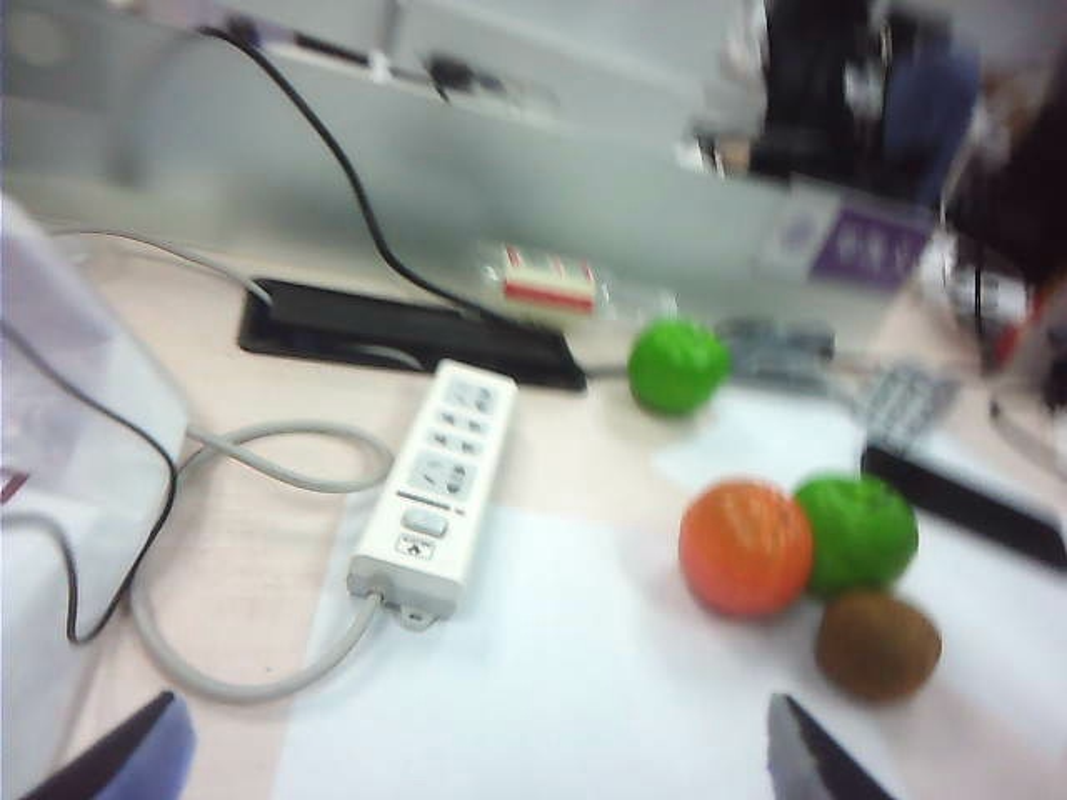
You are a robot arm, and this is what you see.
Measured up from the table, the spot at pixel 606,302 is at 38 mm.
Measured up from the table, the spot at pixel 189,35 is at 159 mm.
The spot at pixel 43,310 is 59 mm above the table.
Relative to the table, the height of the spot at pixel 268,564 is 0 mm.
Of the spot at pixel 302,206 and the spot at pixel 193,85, the spot at pixel 193,85 is higher.
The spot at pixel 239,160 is 76 mm above the table.
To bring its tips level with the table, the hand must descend 223 mm.
